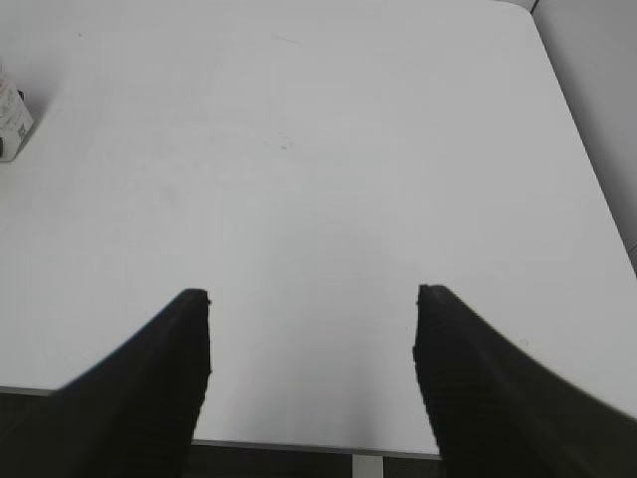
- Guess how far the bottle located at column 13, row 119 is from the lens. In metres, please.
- 0.416 m.
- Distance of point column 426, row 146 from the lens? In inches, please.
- 19.6 in.
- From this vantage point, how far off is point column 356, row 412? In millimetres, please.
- 335 mm.
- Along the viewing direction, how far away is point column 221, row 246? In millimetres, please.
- 400 mm.
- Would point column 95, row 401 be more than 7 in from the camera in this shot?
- No.
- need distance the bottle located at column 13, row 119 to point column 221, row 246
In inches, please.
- 8.2 in.
